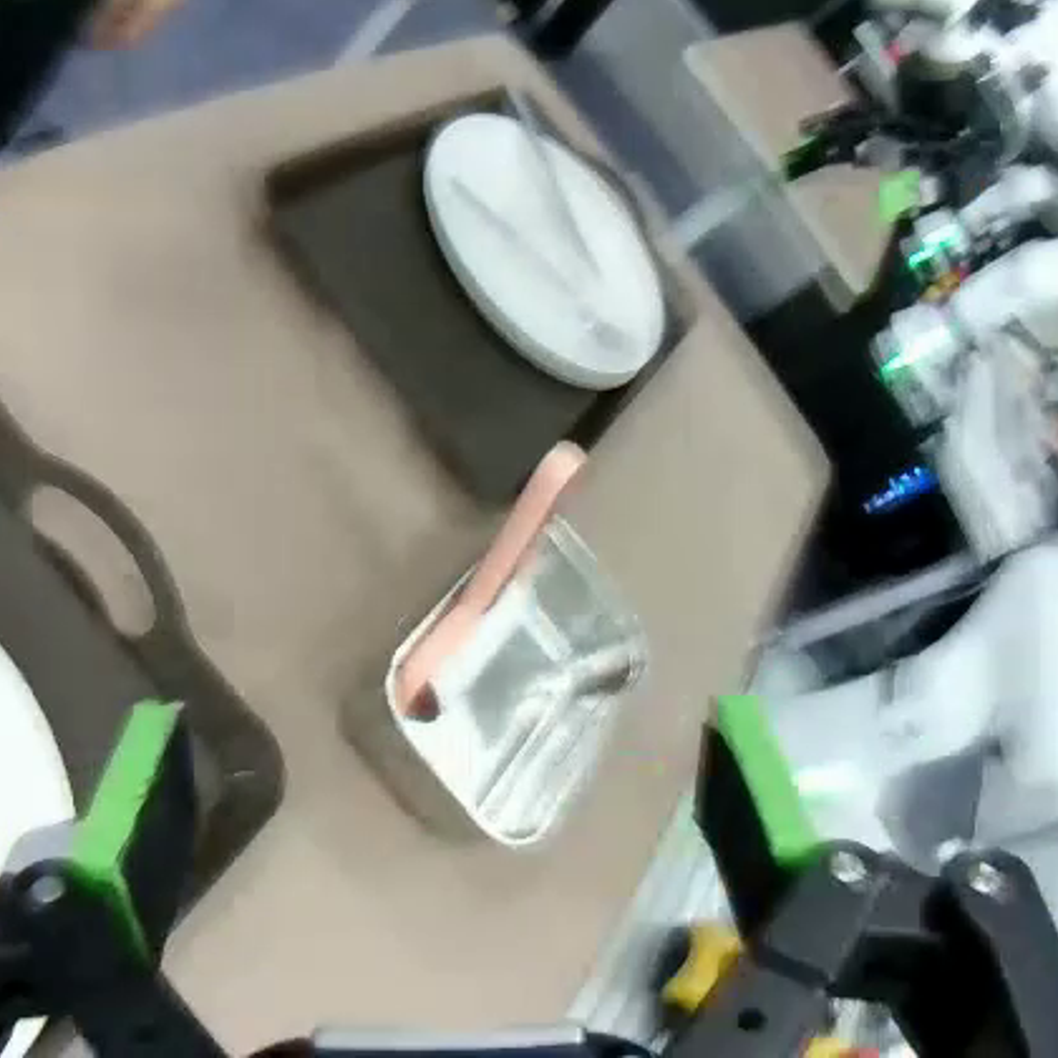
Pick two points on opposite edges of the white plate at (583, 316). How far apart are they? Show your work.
True span ≈ 26.4 cm
Opposite edges: (435, 139), (651, 355)
Apparent span = √((651 - 435)² + (355 - 139)²) = 305 px
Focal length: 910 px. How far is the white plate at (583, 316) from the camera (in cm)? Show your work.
Depth = focal length × true span / apparent span = 910 × 26.4 / 305 = 78.8 cm
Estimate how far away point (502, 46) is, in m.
0.901
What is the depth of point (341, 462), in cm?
54.1
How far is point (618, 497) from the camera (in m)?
0.697
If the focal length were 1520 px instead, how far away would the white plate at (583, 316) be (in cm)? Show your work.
Depth = focal length × true span / apparent span = 1520 × 26.4 / 305 = 131.6 cm
